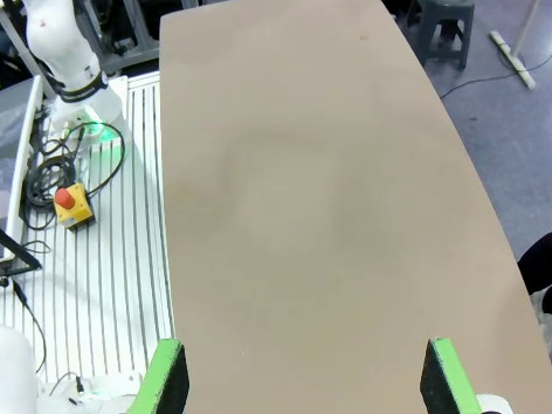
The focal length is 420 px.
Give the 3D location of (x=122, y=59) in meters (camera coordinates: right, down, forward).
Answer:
(-0.874, -0.853, 2.216)

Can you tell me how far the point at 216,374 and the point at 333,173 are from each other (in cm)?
41.1

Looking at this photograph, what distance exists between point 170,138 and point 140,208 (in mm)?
191

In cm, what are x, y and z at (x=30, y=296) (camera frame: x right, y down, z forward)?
(-56.6, 19.4, 84.8)

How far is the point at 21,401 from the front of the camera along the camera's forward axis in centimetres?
38.0

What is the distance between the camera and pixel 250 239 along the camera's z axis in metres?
0.724

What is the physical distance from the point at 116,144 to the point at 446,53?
73.82 inches

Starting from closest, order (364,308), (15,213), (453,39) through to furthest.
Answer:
(364,308) < (15,213) < (453,39)

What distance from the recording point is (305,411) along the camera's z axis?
1.889 ft

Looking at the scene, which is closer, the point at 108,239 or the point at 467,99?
the point at 108,239

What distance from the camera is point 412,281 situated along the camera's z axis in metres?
0.666

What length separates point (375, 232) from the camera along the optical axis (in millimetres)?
714

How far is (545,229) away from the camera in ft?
5.377

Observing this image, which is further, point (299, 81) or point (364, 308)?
point (299, 81)

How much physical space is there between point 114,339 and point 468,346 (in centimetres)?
66.7

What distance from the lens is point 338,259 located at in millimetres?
694

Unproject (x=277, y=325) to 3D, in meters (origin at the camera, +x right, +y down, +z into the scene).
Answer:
(0.002, 0.185, 0.646)

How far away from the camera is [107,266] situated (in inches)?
34.39

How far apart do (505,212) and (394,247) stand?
129.0cm

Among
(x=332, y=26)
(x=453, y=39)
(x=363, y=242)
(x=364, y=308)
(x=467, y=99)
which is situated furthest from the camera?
(x=453, y=39)

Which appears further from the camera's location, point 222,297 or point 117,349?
point 117,349

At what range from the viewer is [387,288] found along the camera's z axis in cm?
66.4

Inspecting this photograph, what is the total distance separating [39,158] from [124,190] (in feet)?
0.999
